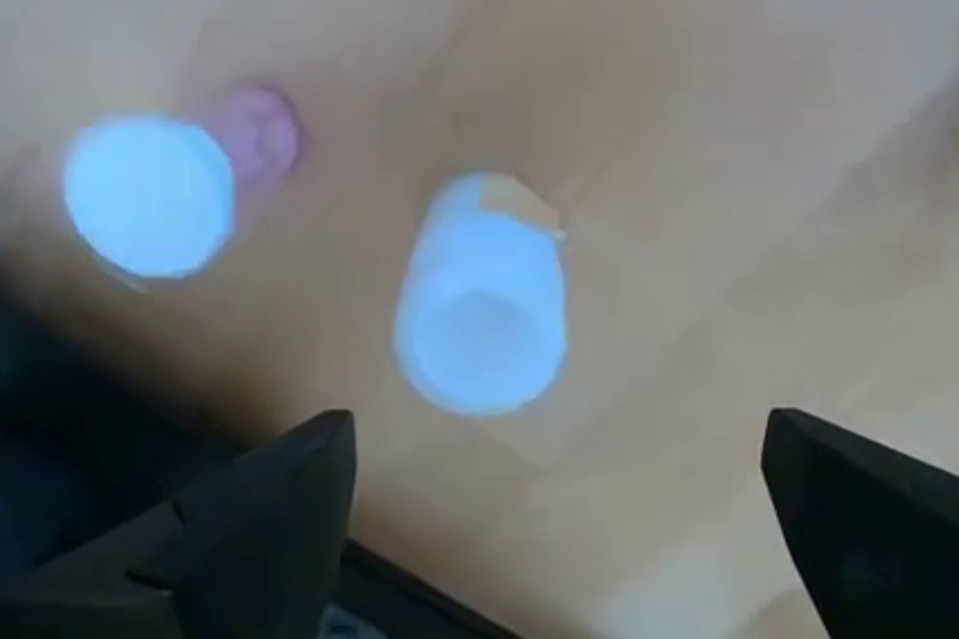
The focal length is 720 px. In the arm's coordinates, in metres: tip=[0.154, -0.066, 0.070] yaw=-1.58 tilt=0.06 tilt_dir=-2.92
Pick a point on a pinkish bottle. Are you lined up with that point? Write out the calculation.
Pinkish bottle: at (154, 194)
Going straight down, the gripper lands at: (543, 372)
Error right in the picture ~ -0.066 m
Error up in the picture ~ 0.032 m
Picture right, in the arm's axes = (cos(yaw), sin(yaw)) = (cos(-1.58), sin(-1.58)) = (-0.009, -1.000)
Picture up, in the arm's axes = (-sin(yaw), cos(yaw)) = (1.000, -0.009)
Move = error right * picture right + error up * picture up = -0.066 * (-0.009, -1.000) + 0.032 * (1.000, -0.009) = (0.033, 0.066) m
New position = tip + move = (0.154, -0.066) + (0.033, 0.066) = (0.187, 0.000) m
Distance to move = sqrt(0.033**2 + 0.066**2) = 0.074 m
Lined up (within 0.02 m)? 0.074 >= 0.02, so no
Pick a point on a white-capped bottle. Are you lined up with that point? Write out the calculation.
White-capped bottle: at (481, 323)
Going straight down, the gripper lands at: (543, 372)
Error right in the picture ~ -0.011 m
Error up in the picture ~ 0.009 m
Picture right, in the arm's axes = (cos(yaw), sin(yaw)) = (cos(-1.58), sin(-1.58)) = (-0.009, -1.000)
Picture up, in the arm's axes = (-sin(yaw), cos(yaw)) = (1.000, -0.009)
Move = error right * picture right + error up * picture up = -0.011 * (-0.009, -1.000) + 0.009 * (1.000, -0.009) = (0.009, 0.011) m
New position = tip + move = (0.154, -0.066) + (0.009, 0.011) = (0.163, -0.055) m
Distance to move = sqrt(0.009**2 + 0.011**2) = 0.014 m
Lined up (within 0.02 m)? 0.014 < 0.02, so yes
